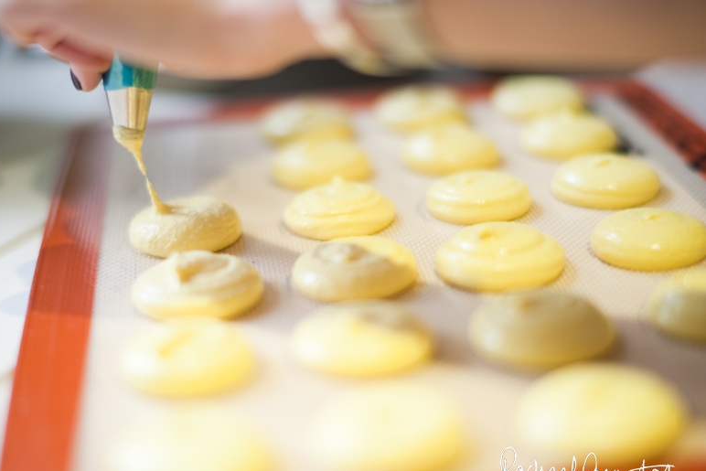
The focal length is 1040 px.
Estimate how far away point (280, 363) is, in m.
0.275
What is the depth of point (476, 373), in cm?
26.9
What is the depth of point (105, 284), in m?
0.315
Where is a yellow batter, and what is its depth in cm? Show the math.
Location: (601, 413)
Endpoints: (517, 412), (687, 417)
Span in pixels = √((687 - 517)² + (417 - 412)²) = 170 px
Real span ≈ 4.0 cm
Depth = focal length × real span / span in pixels = 1040 × 4.0 / 170 = 24.5 cm
